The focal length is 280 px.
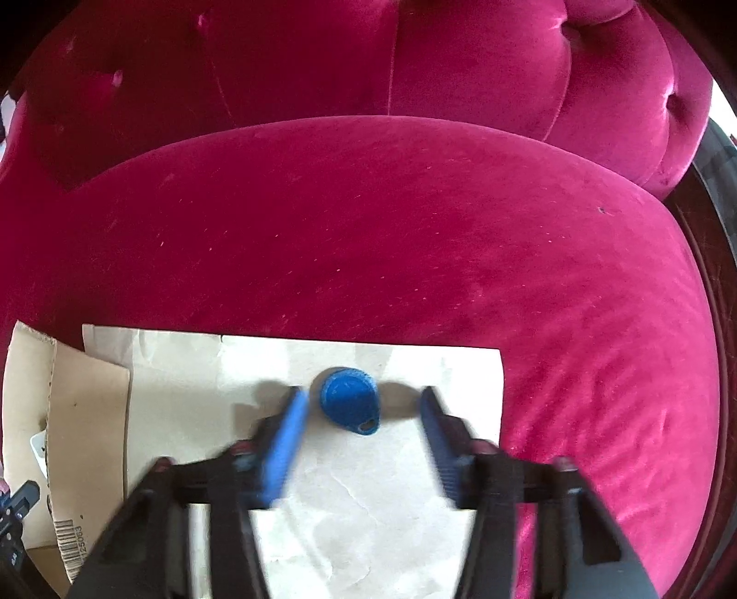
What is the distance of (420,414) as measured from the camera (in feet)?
0.395

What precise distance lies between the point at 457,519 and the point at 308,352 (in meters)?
0.117

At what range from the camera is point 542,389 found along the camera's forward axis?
0.130 metres

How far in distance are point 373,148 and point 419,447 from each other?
0.210 metres

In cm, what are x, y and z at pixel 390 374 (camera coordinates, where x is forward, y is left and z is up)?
(13.6, -1.4, -2.6)

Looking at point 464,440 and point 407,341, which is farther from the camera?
point 407,341

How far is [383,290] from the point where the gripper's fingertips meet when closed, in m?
0.058

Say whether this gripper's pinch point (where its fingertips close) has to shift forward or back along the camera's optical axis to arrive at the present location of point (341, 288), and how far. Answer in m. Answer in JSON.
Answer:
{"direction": "forward", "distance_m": 0.024}

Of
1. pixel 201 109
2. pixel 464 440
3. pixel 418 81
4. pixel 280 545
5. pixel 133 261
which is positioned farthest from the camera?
pixel 201 109

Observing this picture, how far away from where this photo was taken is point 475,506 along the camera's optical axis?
0.202ft

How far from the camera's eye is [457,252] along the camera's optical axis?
0.158 metres

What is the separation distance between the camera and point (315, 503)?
118 mm

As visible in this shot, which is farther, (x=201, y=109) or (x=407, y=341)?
(x=201, y=109)

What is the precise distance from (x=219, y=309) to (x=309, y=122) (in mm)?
195

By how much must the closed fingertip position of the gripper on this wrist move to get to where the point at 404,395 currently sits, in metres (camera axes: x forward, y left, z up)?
(0.003, -0.019, 0.000)

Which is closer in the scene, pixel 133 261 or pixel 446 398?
pixel 446 398

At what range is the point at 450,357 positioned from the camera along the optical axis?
0.137 metres

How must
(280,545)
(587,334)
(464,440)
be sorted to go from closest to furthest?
1. (464,440)
2. (280,545)
3. (587,334)

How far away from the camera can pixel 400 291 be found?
15.1 centimetres

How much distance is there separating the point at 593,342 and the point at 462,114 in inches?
9.59

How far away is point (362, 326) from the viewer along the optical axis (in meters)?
0.145

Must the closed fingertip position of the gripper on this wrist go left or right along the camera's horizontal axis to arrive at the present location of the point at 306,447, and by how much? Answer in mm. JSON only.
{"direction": "left", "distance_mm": 29}

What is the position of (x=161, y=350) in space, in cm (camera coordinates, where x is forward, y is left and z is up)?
(14.1, 12.3, -1.9)

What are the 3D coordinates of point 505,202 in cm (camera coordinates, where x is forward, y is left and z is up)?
(17.1, -10.2, 8.4)

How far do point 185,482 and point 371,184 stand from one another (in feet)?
0.631

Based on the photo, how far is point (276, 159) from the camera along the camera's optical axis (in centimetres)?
19.5

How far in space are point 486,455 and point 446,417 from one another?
0.082ft
